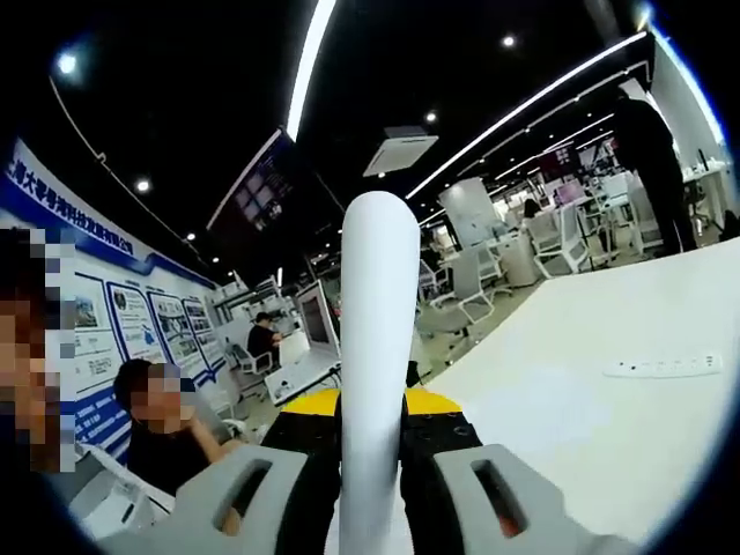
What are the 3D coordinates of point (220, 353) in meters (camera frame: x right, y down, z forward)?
(-2.566, 1.247, 3.461)

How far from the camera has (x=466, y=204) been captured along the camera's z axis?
4.93 metres

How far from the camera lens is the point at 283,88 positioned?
160.5 centimetres

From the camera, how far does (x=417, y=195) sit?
5.20 meters

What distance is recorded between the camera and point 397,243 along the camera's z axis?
0.271 ft

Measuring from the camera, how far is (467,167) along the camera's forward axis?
15.963 feet

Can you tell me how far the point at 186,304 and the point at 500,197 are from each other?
6.42 m

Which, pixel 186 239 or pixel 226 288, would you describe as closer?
pixel 186 239

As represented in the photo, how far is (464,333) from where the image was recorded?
2231 mm

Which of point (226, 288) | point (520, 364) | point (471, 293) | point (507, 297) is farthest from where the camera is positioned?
point (226, 288)

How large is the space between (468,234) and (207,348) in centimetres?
536.0

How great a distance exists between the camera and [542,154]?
193.2cm

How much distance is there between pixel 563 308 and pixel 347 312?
31.38 inches

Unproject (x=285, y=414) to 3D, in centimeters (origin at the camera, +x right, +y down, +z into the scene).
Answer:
(-3.4, 5.4, 8.3)

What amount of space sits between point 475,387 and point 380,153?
3.11 m

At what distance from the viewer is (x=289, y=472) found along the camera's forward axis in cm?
4.8

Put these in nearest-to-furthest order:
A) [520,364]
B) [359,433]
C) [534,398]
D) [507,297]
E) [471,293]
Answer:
[359,433], [534,398], [520,364], [471,293], [507,297]

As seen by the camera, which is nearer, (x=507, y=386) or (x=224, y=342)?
(x=507, y=386)

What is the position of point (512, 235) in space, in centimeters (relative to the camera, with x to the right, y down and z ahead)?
(220.0, -69.8, 325.9)

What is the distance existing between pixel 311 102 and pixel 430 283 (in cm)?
333.9

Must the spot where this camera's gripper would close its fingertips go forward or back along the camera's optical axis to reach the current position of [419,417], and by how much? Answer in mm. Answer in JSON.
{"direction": "back", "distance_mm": 46}

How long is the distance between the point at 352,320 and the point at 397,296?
0.02m

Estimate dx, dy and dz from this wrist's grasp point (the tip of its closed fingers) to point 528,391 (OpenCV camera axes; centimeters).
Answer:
(30.6, 16.7, 24.7)

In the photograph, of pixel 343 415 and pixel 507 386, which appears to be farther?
pixel 507 386

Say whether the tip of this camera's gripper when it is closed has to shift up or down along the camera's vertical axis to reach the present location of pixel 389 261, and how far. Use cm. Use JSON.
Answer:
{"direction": "up", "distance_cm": 6.2}

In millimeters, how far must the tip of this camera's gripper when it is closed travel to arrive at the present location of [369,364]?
56

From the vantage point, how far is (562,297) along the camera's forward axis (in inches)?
25.74
